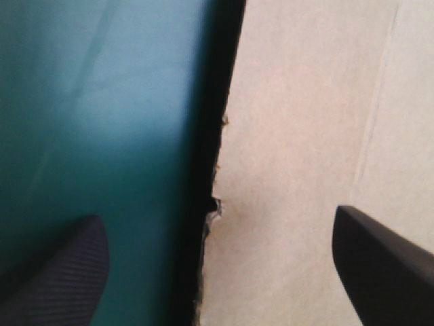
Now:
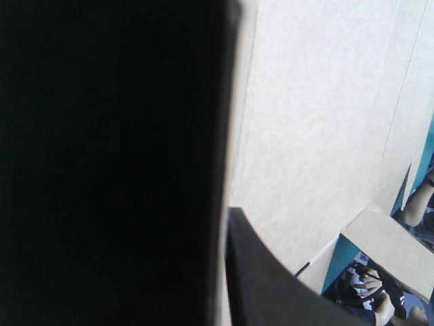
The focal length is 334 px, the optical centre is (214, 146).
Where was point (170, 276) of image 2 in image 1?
on the gripper
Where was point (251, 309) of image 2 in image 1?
on the gripper
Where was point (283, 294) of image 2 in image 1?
on the gripper
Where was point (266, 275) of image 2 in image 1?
on the gripper
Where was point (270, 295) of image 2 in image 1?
on the gripper
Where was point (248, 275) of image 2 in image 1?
on the gripper
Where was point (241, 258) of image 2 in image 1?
on the gripper
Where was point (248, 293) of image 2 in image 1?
on the gripper
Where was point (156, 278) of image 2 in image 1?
on the gripper
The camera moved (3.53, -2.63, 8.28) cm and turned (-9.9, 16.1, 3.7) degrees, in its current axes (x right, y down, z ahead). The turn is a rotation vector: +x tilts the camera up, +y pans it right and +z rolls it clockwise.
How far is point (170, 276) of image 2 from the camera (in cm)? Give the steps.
Same point in image 1: it moves with the camera, so can't triangulate
Depth ≈ 7.7 cm
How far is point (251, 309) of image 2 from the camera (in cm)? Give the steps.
Same point in image 1: it moves with the camera, so can't triangulate
Depth ≈ 6.2 cm
